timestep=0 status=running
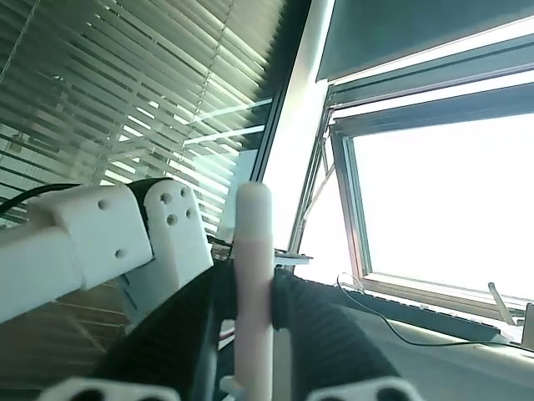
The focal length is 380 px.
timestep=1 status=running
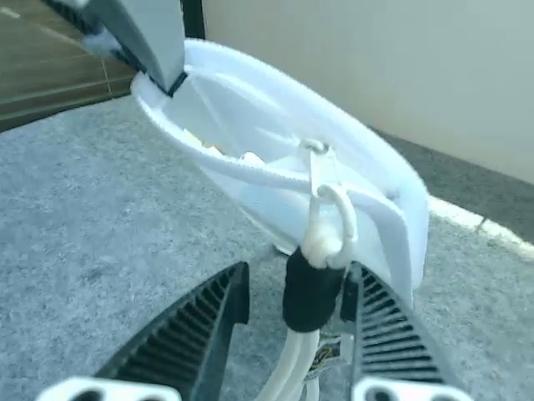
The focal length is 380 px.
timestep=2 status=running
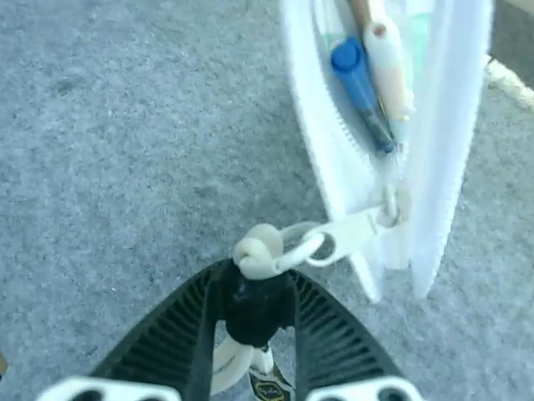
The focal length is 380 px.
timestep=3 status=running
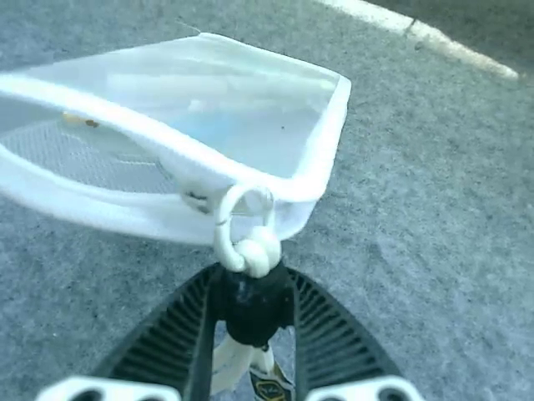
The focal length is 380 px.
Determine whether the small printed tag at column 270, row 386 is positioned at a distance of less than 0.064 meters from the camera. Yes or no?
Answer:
no
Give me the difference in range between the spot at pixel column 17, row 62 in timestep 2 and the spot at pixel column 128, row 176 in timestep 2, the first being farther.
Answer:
0.043 meters
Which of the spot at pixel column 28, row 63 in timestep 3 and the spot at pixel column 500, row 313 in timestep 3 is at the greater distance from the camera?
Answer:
the spot at pixel column 28, row 63 in timestep 3
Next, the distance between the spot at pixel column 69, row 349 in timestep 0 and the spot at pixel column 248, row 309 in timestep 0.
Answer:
0.673 meters
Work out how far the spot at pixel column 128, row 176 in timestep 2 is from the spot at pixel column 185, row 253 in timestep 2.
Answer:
0.068 meters
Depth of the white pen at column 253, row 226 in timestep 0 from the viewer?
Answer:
0.116 meters
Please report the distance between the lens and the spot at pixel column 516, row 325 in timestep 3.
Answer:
0.196 meters
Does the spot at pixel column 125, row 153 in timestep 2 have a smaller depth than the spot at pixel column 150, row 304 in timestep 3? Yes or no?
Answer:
no
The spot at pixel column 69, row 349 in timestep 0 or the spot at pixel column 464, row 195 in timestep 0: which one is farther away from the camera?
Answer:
the spot at pixel column 464, row 195 in timestep 0
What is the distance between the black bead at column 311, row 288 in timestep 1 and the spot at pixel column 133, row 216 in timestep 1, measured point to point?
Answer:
0.299 meters
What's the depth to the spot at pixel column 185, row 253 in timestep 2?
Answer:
0.223 meters
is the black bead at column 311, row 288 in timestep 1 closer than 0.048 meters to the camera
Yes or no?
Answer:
no
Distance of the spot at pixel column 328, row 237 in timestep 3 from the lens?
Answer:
0.222 meters
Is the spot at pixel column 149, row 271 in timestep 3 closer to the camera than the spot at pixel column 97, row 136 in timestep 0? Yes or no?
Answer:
yes
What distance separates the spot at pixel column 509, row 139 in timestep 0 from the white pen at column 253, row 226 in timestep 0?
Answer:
0.789 meters
